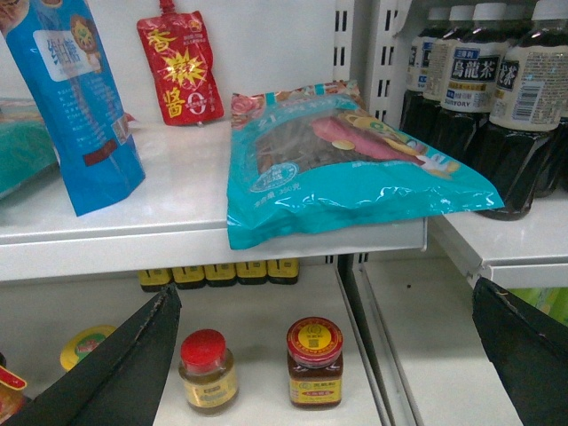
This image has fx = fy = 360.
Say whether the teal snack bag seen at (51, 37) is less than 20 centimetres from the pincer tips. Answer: nope
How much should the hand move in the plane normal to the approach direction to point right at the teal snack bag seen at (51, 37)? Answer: left by 181 millimetres, up by 55 millimetres
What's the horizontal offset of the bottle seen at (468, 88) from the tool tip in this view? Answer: right by 194 millimetres
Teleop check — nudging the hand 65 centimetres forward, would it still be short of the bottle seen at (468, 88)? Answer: nope
